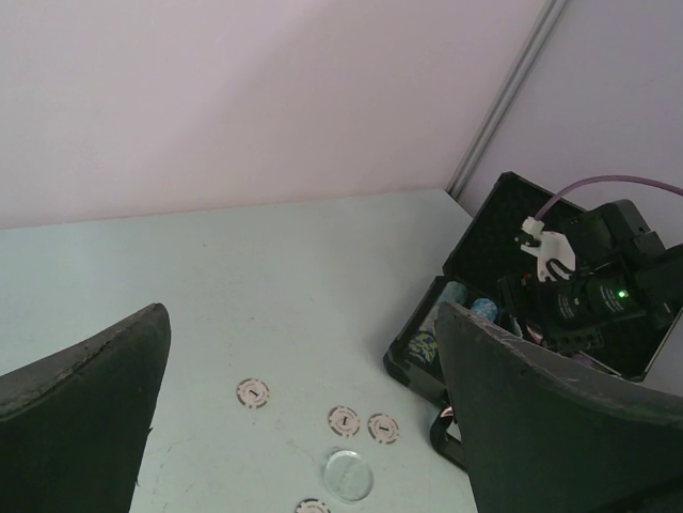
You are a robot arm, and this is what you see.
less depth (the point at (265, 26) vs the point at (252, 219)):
The point at (265, 26)
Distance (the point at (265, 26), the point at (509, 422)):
25.4 inches
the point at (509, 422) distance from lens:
3.9 inches
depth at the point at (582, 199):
34.7 inches
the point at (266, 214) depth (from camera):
32.5 inches
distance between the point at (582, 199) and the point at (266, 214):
23.0 inches
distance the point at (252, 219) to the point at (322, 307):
8.5 inches
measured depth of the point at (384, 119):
33.4 inches
